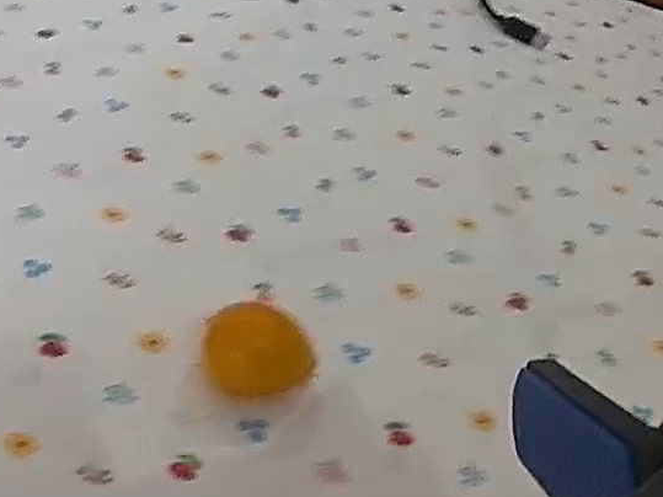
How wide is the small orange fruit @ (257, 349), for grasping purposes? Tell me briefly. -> About 2.8 centimeters across.
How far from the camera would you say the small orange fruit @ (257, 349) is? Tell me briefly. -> Looks like 21.6 centimeters.
